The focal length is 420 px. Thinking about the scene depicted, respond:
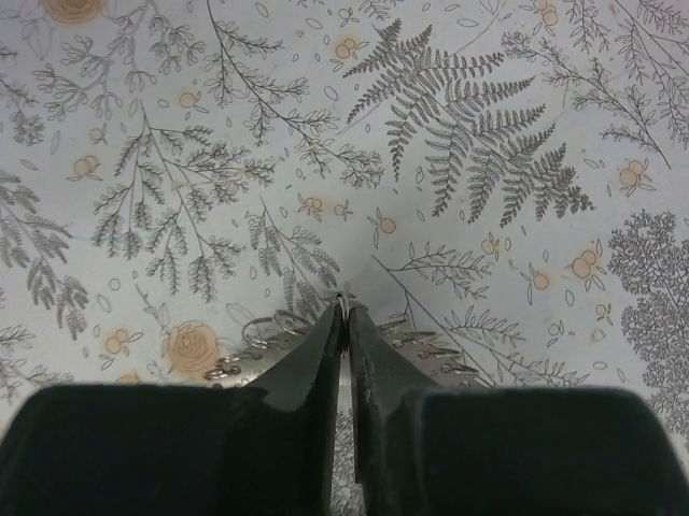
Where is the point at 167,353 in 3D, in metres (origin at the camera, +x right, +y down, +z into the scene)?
(-0.095, 0.048, 0.220)

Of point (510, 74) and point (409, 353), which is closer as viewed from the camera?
point (409, 353)

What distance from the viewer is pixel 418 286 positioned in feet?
0.74

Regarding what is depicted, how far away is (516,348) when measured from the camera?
22.2 cm

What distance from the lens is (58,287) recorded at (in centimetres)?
22.4

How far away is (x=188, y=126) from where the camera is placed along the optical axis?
236mm

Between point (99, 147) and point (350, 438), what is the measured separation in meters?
0.21

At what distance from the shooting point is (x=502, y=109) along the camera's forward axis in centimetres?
23.9

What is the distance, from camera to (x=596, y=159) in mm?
236

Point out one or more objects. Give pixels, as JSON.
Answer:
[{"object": "keyring", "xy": [254, 333]}]

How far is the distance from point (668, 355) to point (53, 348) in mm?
327

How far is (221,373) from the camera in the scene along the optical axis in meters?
0.22

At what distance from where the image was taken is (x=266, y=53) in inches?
9.53

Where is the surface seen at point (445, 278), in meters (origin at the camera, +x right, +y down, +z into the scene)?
(0.052, 0.009, 0.227)

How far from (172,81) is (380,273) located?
0.16 m

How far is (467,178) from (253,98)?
129 mm
